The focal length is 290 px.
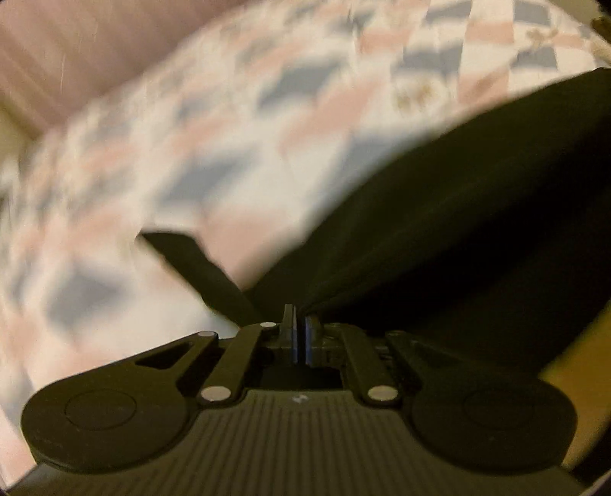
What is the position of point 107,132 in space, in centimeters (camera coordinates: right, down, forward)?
(-49.7, -28.0, 56.6)

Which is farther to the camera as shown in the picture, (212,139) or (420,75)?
(212,139)

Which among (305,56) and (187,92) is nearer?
(305,56)

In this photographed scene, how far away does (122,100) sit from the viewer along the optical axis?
27.14 inches

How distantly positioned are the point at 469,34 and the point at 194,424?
2.115 feet

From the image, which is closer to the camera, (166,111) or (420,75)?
(420,75)

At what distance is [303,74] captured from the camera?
42.7 centimetres

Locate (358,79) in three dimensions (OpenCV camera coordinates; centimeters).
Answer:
(8.8, -24.3, 37.1)

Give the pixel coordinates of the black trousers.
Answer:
(458, 213)

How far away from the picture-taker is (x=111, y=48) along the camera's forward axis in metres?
1.053

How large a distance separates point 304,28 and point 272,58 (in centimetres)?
13.3

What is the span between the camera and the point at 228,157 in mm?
393

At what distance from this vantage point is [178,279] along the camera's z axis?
1.022 ft

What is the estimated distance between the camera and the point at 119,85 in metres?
1.262

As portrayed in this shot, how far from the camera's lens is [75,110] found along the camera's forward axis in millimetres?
1189

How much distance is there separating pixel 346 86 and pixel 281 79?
0.445ft

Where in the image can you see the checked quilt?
(190, 133)

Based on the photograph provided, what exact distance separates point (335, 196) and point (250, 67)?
40.3 cm

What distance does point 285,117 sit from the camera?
15.68 inches
